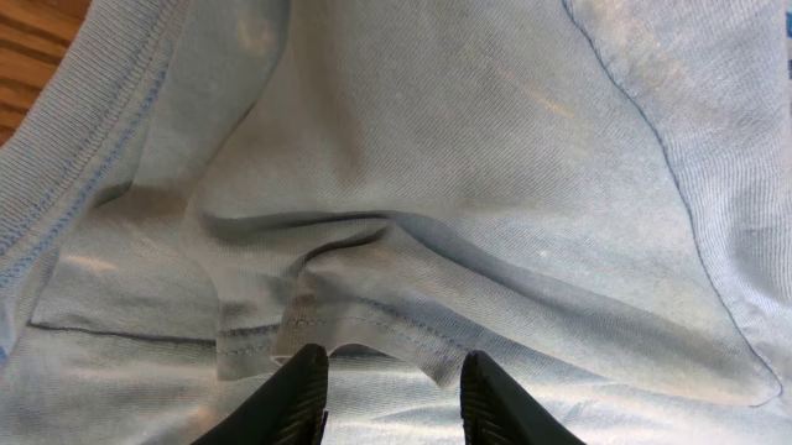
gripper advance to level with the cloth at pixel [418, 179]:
30 mm
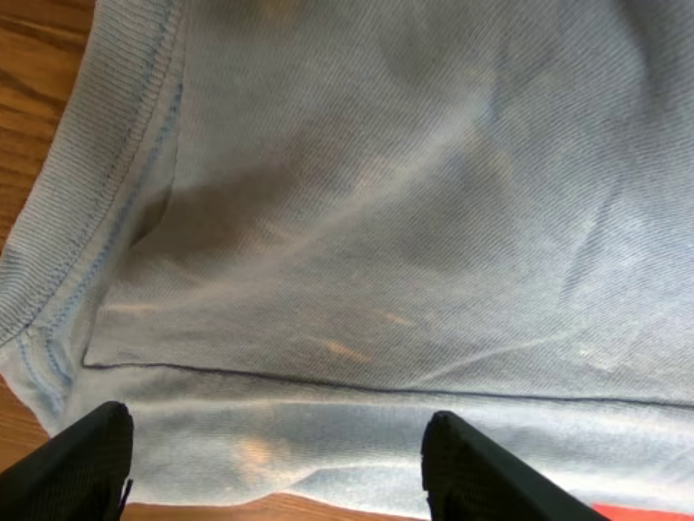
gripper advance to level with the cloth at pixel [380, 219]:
33 mm
